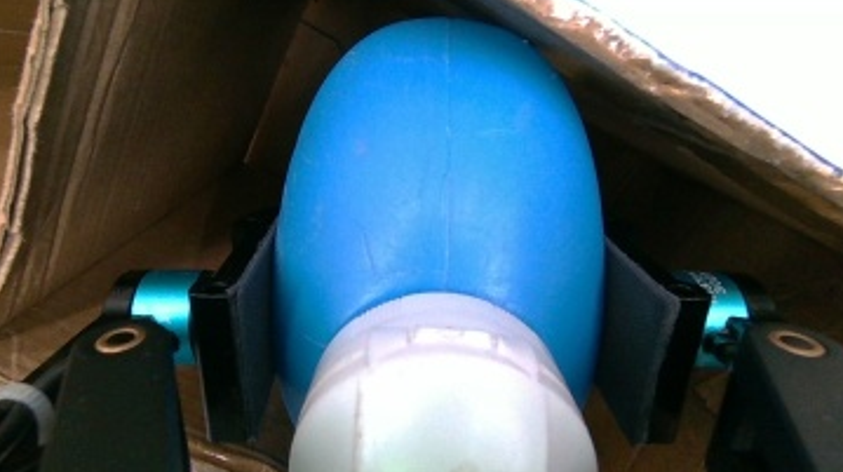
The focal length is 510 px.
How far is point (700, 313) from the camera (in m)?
0.074
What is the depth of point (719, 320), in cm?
7.9
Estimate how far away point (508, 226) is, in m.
0.079
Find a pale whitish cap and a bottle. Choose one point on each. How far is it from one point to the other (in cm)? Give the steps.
Pale whitish cap: pixel (440, 426), depth ≈ 5.6 cm
Bottle: pixel (437, 268), depth ≈ 7.7 cm
Offset across the image ≈ 1.6 cm
Depth offset = 7.7 − 5.6 = 2.1 cm
Distance = √(offset across the image² + depth offset²) = √(1.6² + 2.1²) = 2.6 cm
